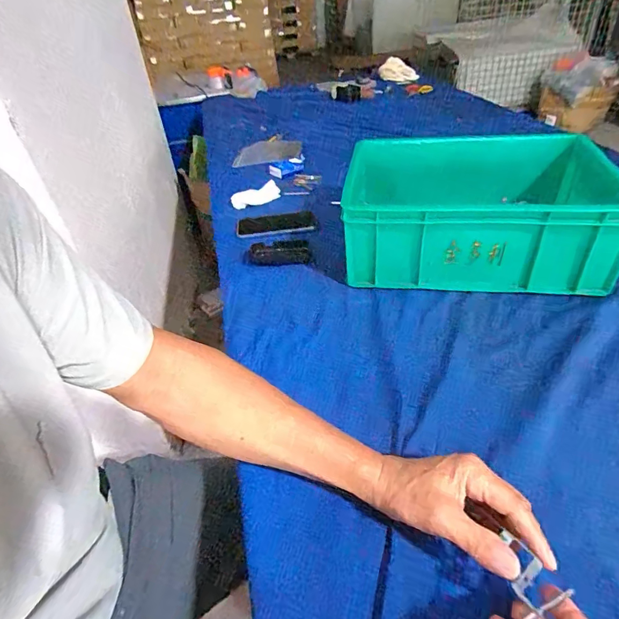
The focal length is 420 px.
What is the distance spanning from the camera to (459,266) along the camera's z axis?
641mm

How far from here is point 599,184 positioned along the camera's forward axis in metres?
0.77

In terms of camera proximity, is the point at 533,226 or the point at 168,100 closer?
the point at 533,226

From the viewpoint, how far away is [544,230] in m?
0.58

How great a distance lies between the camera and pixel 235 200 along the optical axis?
0.99 metres

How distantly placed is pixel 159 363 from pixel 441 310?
44.1 centimetres

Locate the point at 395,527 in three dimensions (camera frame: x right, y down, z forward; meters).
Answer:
(0.080, 0.203, 0.393)

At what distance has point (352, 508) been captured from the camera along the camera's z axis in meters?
0.41

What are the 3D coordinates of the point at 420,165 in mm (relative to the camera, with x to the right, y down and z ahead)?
(245, -319, 932)

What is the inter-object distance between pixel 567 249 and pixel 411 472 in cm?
43.7

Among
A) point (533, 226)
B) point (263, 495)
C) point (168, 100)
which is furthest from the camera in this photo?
point (168, 100)

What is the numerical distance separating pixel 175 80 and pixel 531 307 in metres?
2.38

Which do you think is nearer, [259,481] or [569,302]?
[259,481]

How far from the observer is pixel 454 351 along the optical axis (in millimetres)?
636

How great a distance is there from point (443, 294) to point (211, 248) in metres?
1.37

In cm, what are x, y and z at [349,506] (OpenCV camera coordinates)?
(4.0, 19.4, 41.4)

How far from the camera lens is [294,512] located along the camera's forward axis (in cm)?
42.2

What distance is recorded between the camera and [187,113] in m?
1.94

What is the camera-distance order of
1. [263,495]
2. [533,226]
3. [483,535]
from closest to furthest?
1. [483,535]
2. [263,495]
3. [533,226]

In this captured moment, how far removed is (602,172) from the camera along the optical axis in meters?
0.75

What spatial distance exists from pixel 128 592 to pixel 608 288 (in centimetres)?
74.7

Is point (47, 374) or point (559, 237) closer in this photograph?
point (47, 374)

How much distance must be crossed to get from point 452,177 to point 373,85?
1086 millimetres
